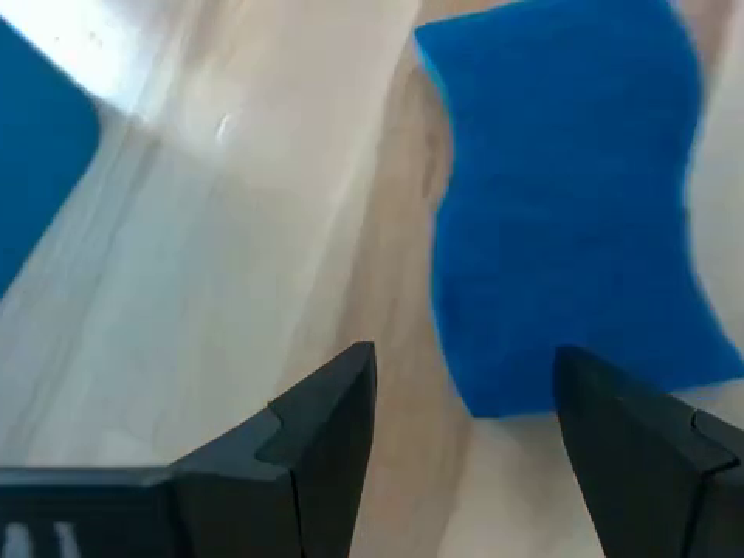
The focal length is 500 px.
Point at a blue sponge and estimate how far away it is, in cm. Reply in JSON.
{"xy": [568, 75], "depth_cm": 13.4}
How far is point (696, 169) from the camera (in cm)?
13.9
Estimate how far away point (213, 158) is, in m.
0.160
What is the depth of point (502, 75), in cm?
13.7
